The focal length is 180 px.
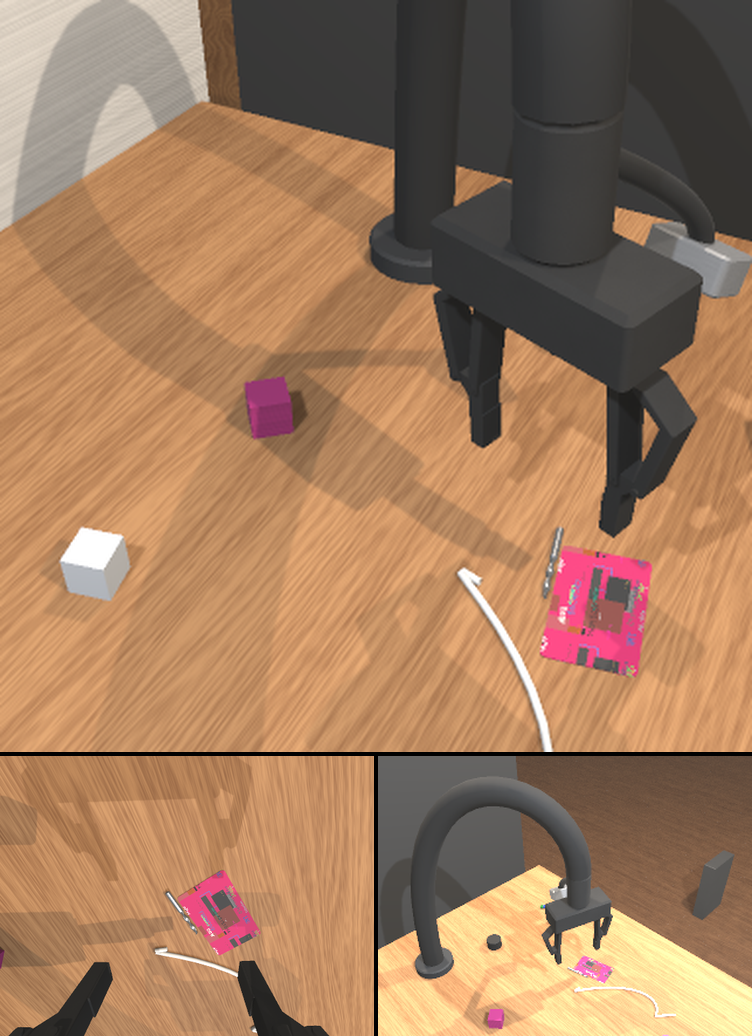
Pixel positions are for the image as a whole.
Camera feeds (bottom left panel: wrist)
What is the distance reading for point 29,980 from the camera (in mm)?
215

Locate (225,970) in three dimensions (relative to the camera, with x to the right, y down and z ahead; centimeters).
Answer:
(4.5, 8.7, 21.0)

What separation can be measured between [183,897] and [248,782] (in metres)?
0.113

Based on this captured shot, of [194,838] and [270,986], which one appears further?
[270,986]

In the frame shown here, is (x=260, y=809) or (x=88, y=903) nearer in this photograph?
(x=260, y=809)

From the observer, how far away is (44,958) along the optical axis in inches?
8.05

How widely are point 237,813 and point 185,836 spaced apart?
0.158ft

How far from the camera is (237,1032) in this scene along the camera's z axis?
256 millimetres

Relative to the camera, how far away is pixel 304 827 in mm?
158

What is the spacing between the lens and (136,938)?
0.197 m

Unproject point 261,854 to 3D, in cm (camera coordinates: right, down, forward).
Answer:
(6.9, -3.8, 16.6)

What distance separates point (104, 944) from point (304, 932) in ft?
0.724

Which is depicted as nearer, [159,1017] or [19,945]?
[19,945]

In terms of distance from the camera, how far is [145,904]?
0.182 meters

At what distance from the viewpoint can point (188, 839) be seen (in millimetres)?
160

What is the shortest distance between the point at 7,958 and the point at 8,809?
0.532 ft

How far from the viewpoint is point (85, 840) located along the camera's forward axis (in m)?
0.159

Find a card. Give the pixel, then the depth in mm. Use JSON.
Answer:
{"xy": [219, 912], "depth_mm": 187}
